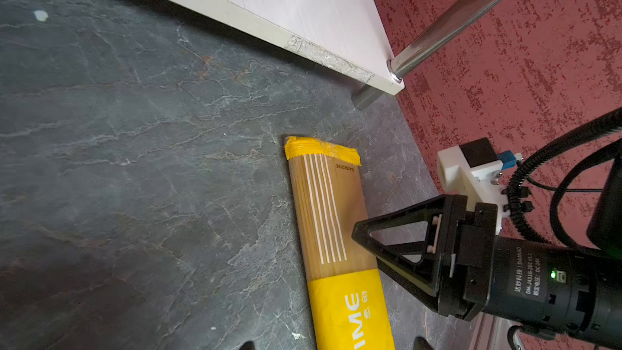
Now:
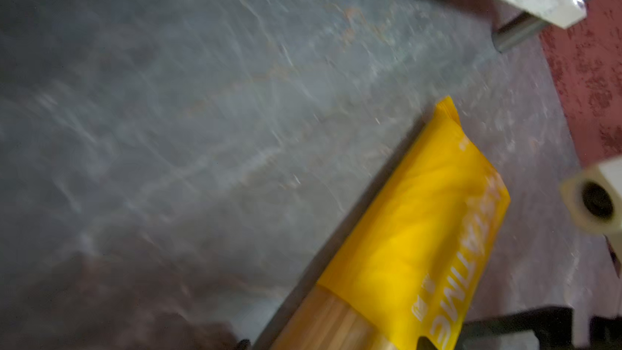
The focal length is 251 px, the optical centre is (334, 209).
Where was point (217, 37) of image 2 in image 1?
[66, 52]
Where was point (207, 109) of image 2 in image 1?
[42, 97]
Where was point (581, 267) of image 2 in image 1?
hidden
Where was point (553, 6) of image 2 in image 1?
[369, 76]
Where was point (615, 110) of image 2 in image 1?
hidden
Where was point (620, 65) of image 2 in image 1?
[456, 129]
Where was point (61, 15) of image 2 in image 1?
out of view
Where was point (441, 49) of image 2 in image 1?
[298, 97]
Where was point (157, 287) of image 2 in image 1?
out of view
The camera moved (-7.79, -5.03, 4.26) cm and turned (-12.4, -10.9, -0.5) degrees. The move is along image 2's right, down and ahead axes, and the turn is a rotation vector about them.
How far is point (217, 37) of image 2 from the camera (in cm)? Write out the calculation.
In image 1: (66, 52)
Lens distortion: small, but non-square pixels can throw off triangulation
Depth by eye ~ 11.3 cm
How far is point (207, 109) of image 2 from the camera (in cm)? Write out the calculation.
In image 1: (42, 97)
Lens distortion: small, but non-square pixels can throw off triangulation
Depth by eye ~ 10.6 cm
